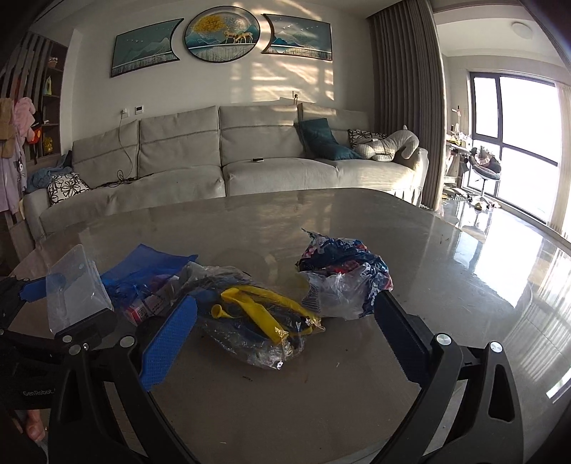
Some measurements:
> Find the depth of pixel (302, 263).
0.25 m
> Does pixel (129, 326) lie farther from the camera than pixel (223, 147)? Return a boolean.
false
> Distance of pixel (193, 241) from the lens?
0.41 m
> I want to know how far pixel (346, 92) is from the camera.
2.04 m
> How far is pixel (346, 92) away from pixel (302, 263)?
2.53 m
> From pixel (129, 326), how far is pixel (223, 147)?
1.73 m
